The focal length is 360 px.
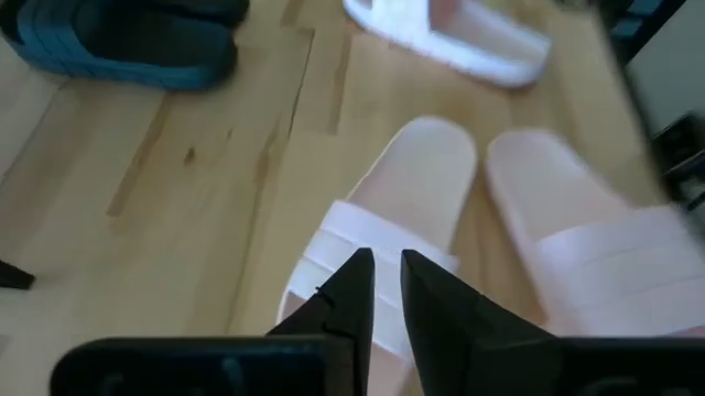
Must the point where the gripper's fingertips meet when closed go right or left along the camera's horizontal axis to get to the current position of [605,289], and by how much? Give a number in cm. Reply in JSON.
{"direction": "right", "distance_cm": 13.9}

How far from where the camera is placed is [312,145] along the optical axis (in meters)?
0.36

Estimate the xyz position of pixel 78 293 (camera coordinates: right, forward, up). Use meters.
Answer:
(-0.205, 0.261, -0.068)

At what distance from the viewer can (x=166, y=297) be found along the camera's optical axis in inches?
10.46

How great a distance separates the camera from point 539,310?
0.921 feet

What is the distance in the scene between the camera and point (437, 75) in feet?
1.43

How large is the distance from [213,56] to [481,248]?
0.32 m

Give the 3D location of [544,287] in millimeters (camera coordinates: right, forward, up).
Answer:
(132, 246, -60)

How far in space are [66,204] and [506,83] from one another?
44.3 centimetres

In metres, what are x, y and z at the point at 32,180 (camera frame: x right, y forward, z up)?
(-0.281, 0.306, 0.018)

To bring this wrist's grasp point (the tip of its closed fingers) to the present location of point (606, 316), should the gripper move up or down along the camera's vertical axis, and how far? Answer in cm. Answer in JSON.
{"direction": "down", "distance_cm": 4.8}

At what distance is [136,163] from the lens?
327mm

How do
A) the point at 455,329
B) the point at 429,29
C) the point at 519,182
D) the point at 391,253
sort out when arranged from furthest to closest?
the point at 429,29
the point at 519,182
the point at 391,253
the point at 455,329

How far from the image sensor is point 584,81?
43.2 cm

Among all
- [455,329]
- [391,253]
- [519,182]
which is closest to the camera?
[455,329]

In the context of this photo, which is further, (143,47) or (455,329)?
(143,47)

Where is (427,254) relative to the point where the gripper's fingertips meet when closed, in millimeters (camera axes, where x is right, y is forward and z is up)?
(36, 119, -15)

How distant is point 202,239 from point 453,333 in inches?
10.62

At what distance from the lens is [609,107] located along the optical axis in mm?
411

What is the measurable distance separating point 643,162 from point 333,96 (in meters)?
0.34

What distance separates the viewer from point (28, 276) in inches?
10.22

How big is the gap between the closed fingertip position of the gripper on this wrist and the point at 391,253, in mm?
122

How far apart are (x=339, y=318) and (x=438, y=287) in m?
0.03

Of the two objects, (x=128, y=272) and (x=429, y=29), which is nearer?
(x=128, y=272)

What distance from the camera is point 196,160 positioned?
336mm

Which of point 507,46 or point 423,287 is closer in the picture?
point 423,287

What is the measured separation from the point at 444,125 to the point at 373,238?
0.15 meters
